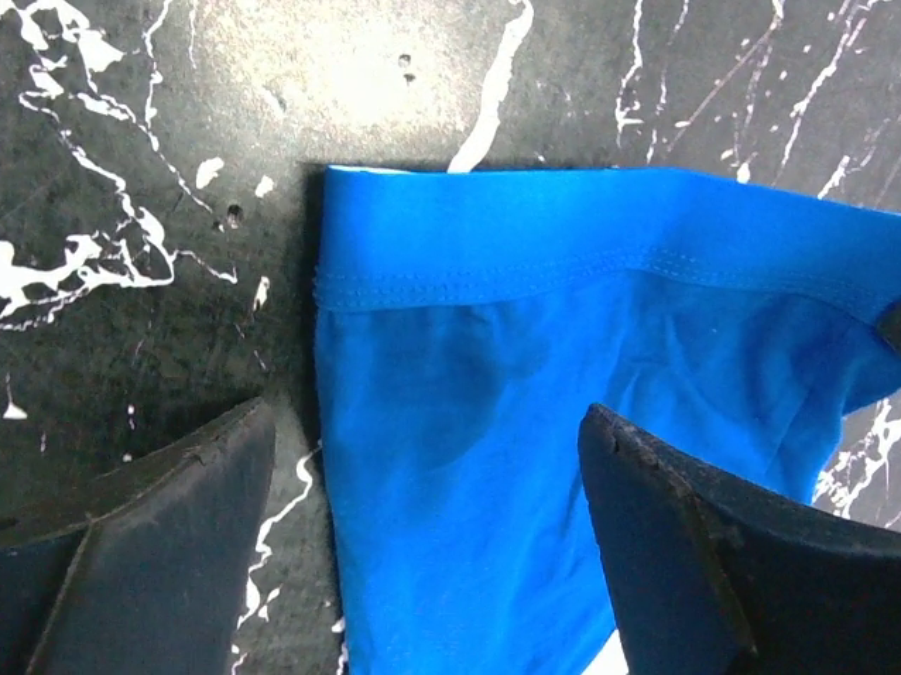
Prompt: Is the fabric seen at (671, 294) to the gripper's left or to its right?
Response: right

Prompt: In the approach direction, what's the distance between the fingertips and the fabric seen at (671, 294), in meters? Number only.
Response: 0.04

